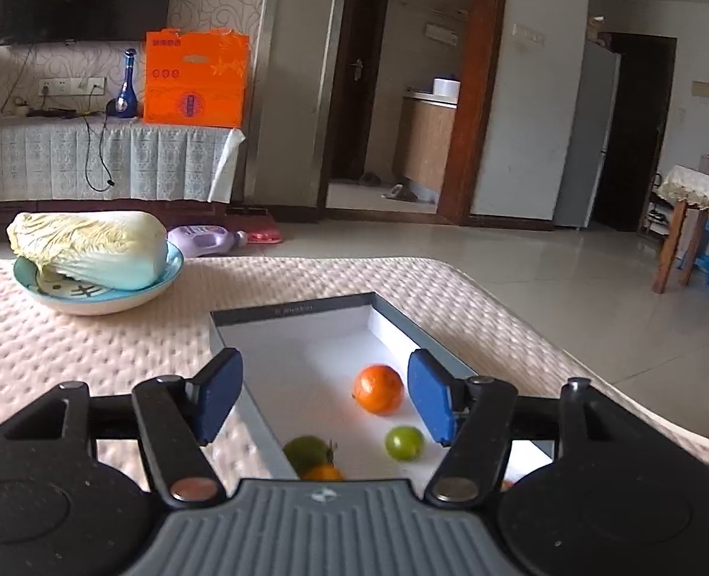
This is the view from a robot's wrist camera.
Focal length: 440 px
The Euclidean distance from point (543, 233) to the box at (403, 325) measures 3.02 m.
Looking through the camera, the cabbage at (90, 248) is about 0.40 m away.
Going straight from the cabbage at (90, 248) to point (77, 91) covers 1.85 m.
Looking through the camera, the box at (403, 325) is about 0.42 m away.
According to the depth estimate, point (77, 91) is 1.65 m from the camera.
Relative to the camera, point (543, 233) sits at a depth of 3.07 m.
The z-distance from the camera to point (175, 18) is 1.68 m.
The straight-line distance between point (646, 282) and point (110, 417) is 3.06 m.
